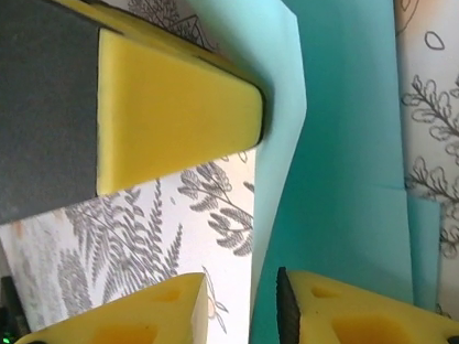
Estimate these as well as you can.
Is the teal paper at (424, 212) located at the right of the gripper, in this picture? Yes.
vertical gripper-frame offset to the teal paper at (424, 212)? A rough figure will do. 2 cm up.
